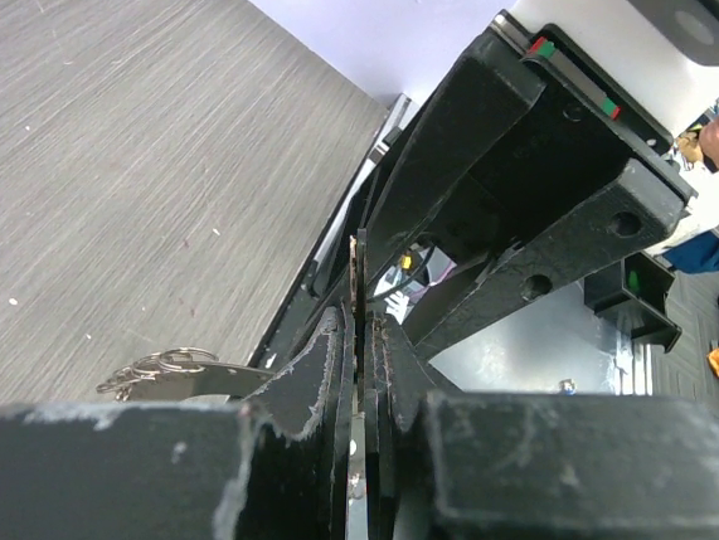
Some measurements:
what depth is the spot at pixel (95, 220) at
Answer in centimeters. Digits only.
45.8
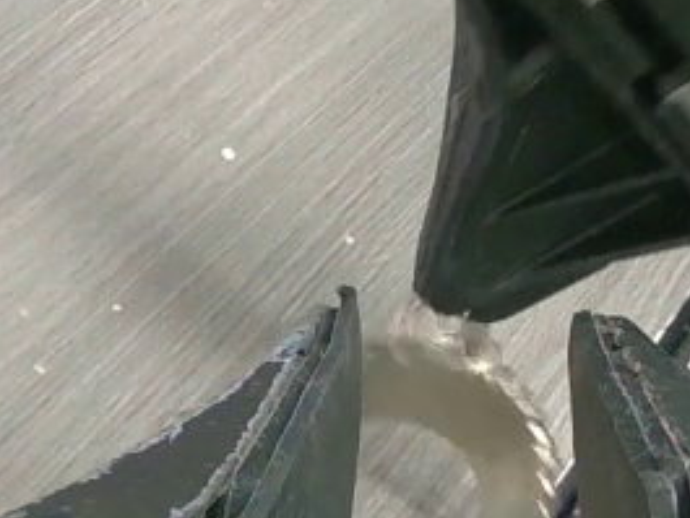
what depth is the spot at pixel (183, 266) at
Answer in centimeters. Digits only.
41.0
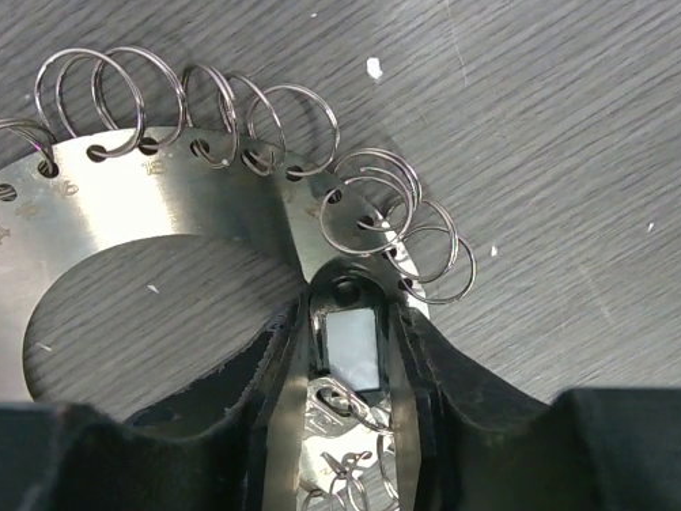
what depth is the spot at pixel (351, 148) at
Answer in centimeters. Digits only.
13.3
